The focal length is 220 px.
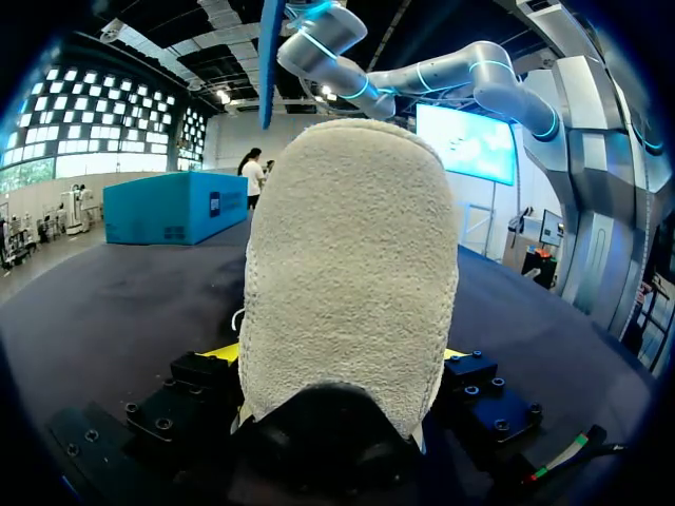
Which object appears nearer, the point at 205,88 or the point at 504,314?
the point at 504,314

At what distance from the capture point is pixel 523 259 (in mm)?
1921

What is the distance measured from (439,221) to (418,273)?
0.72 inches

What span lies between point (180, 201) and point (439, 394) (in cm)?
44.2

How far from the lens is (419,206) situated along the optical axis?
65 mm

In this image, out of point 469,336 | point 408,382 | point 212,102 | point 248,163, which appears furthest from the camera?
point 212,102

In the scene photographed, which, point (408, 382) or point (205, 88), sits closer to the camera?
point (408, 382)

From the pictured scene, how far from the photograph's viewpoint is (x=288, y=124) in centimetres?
566.1

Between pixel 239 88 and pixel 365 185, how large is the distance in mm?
6705

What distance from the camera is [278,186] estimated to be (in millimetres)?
68

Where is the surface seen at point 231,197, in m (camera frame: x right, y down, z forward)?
(-0.277, -0.162, 0.535)

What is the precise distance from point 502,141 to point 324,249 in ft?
7.93

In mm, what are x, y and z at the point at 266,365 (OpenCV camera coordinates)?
(-22, 35, 64)

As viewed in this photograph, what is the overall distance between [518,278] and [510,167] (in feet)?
6.63

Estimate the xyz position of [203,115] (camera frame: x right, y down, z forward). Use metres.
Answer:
(-4.137, -4.470, 4.993)

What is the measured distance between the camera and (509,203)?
8.117ft

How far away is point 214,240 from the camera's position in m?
0.40

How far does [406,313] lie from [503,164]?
235.2 cm

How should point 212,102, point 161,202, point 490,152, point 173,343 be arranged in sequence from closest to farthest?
point 173,343
point 161,202
point 490,152
point 212,102

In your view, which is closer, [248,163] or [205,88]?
[248,163]

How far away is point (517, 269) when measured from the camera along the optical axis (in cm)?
202.5

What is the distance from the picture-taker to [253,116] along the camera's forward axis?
5.50m

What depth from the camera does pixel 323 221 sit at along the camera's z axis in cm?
6.5
